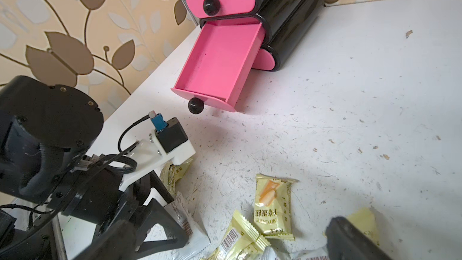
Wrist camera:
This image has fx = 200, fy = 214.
Q: If the white packet seen at (199, 240) tows the yellow packet seen at (272, 202) behind it, which way is the pair heading in the image, right or left?
(a) left (b) right
A: a
Q: Swiping on a touchscreen showing this image from the white packet seen at (199, 240) straight over to the yellow packet seen at (272, 202), would the swipe go left or right?
(a) left (b) right
A: b
